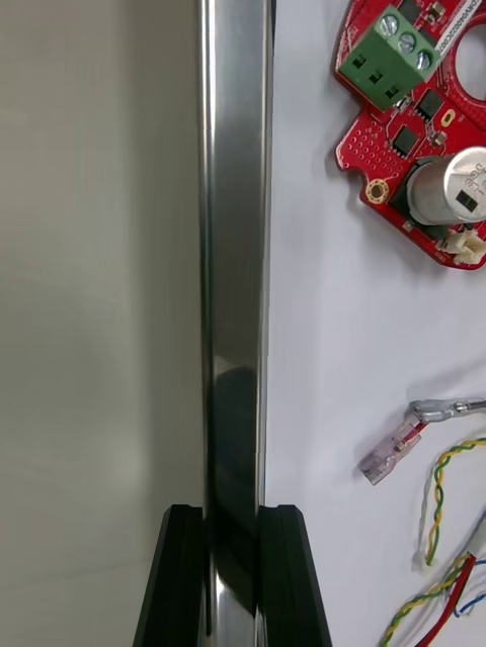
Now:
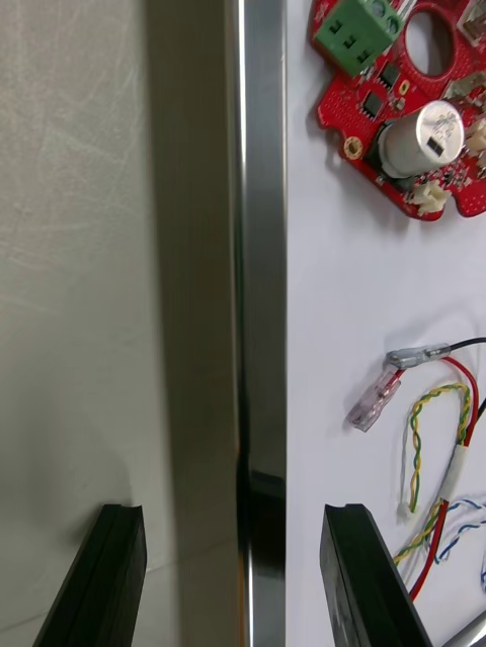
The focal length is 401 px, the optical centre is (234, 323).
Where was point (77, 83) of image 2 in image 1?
out of view
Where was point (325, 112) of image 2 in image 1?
moved
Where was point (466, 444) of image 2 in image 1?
out of view
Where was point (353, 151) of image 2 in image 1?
moved
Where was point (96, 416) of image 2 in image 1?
out of view
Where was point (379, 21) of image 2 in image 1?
moved
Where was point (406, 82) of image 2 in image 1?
moved
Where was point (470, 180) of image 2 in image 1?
out of view
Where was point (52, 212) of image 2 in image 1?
out of view
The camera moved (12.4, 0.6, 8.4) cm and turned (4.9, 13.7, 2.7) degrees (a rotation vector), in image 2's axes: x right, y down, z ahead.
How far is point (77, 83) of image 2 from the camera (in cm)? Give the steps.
Match in image 1: out of view, so can't triangulate
Estimated depth ≈ 8.3 cm
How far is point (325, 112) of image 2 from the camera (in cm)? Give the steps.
Match in image 1: it moved, so can't triangulate
Estimated depth ≈ 11.0 cm
